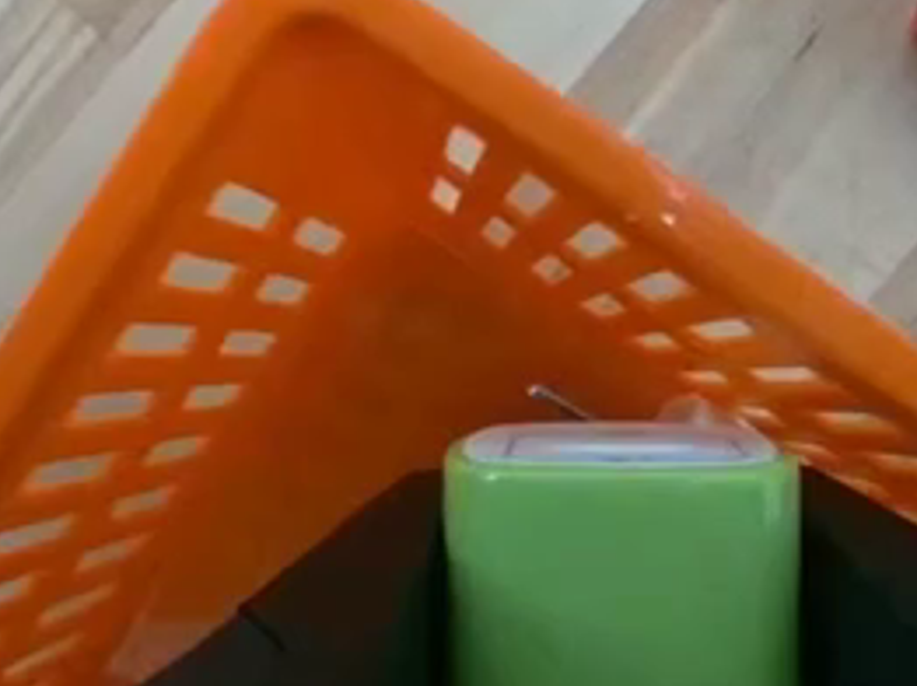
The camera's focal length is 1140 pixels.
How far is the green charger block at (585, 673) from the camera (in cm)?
8.2
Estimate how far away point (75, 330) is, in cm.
8.3
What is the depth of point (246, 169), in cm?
9.1
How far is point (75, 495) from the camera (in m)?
0.103
